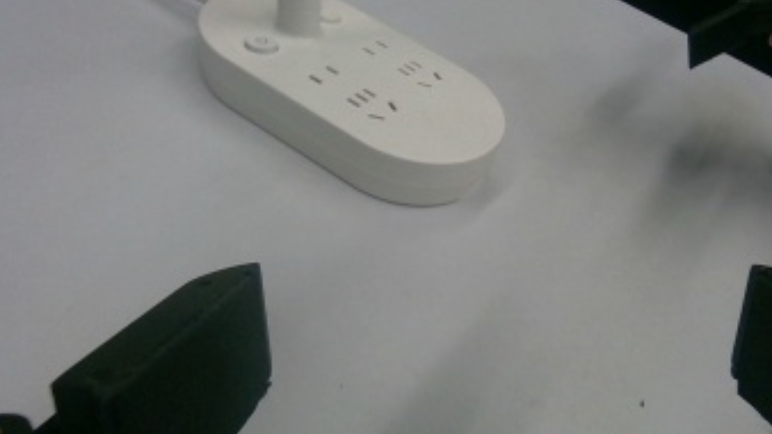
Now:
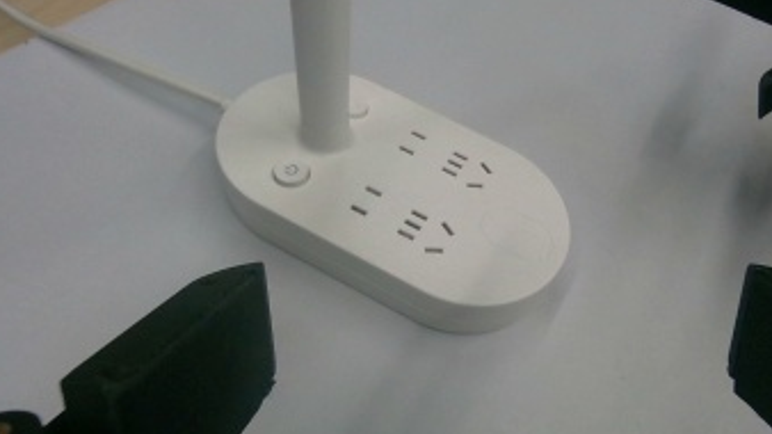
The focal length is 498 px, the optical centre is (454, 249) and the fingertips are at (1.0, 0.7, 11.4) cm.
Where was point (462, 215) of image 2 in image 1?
[408, 101]
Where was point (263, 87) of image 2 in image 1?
out of view
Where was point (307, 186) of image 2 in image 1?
[273, 55]
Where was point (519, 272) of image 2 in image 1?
[452, 146]
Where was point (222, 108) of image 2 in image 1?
[212, 5]
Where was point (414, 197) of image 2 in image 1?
[367, 81]
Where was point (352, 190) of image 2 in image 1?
[313, 66]
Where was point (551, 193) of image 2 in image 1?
[492, 101]
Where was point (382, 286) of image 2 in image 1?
[325, 144]
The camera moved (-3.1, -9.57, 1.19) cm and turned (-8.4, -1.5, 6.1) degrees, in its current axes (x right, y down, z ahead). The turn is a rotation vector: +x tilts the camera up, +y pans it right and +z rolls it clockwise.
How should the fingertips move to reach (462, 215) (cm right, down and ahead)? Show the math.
Match in image 1: (408, 101)
Lens distortion: small
Corrected for the turn = (408, 101) rotated by (8.4, 1.5, -6.1) degrees = (399, 23)
Shift in y = 23 - 215 = -192 px
Pixels from centre = 23 - 249 = -226 px
Depth = (focal length * move down - pixels from centre * move ahead) / shift = (498 * (-9.57) - (-226) * 1.19) / (-192) = (-4765.86 - (-268.94)) / (-192) = -4496.92 / (-192) = 23.4 cm
Right of the camera = (x - centre x) * depth / focal length = (462 - 454) * 23.4 / 498 = 0.4 cm
Down from the camera = (y - centre y) * depth / focal length = (215 - 249) * 23.4 / 498 = -1.6 cm
Offset = (right, down, depth) - fingertips = (0.4, -1.6, 23.4) - (1.0, 0.7, 11.4) = (-0.6, -2.3, 12.0) cm
Would closing now pinch that exact spot? no
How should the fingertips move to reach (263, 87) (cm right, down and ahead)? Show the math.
Match in image 1: out of view, so can't triangulate
Depth by eye ~ 25.3 cm
Right of the camera = (x - centre x) * depth / focal length = (263 - 454) * 25.3 / 498 = -9.7 cm
Down from the camera = (y - centre y) * depth / focal length = (87 - 249) * 25.3 / 498 = -8.2 cm
Offset = (right, down, depth) - fingertips = (-9.7, -8.2, 25.3) - (1.0, 0.7, 11.4) = (-10.7, -8.9, 13.9) cm
Would closing now pinch that exact spot? no
